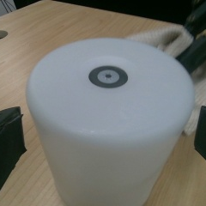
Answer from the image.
Compared to point (201, 135), how much farther from the lens is point (32, 20)?
Answer: approximately 353 mm
does point (204, 184) sit further than 80 mm away from the lens
Answer: yes
distance from camera to point (190, 29)?
Answer: approximately 180 mm
What distance separates point (160, 195) from the camera?
Answer: approximately 171 mm
From point (201, 135), how far is point (190, 29)?
Answer: approximately 127 mm
depth from camera for point (2, 173)
Answer: approximately 70 mm
